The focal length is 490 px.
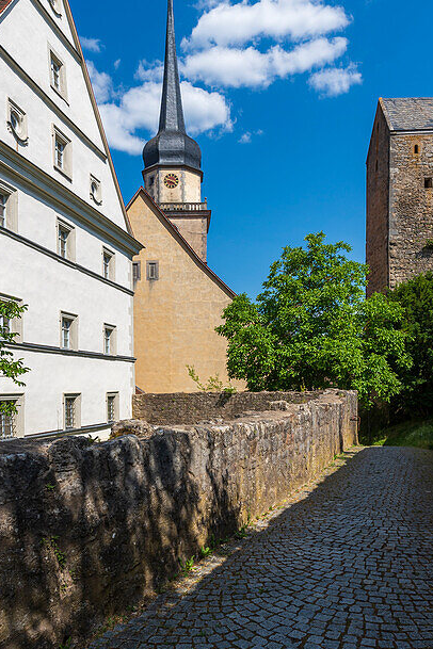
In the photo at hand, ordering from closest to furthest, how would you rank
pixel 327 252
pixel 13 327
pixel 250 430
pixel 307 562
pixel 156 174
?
1. pixel 307 562
2. pixel 250 430
3. pixel 13 327
4. pixel 327 252
5. pixel 156 174

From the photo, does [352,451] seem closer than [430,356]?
Yes

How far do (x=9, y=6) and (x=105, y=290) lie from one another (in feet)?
30.4

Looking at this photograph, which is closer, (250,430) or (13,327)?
(250,430)

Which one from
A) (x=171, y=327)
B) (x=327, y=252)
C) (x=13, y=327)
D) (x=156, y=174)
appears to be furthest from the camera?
(x=156, y=174)

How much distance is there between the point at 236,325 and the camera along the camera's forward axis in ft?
68.2

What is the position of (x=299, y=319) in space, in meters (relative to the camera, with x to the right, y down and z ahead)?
(3.24, -0.06, 19.66)

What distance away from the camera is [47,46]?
693 inches

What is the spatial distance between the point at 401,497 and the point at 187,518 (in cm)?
456

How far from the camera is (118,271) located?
2227 centimetres

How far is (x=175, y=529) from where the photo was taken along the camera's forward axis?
4777 millimetres

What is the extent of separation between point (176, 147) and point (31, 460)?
45561mm

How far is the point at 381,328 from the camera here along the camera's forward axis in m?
20.7

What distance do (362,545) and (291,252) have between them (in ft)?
53.7

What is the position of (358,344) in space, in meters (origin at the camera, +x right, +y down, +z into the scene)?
(5.47, 0.92, 19.15)

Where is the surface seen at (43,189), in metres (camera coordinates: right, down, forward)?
(-5.52, -4.14, 16.40)

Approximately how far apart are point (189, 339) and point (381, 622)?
78.7 ft

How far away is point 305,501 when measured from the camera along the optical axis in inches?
317

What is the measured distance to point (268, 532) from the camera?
6.26 m

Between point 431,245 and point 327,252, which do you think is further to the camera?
point 431,245

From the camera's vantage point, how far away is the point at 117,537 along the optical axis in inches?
154

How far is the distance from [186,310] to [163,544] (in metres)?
23.3

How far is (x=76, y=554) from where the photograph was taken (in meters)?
3.46
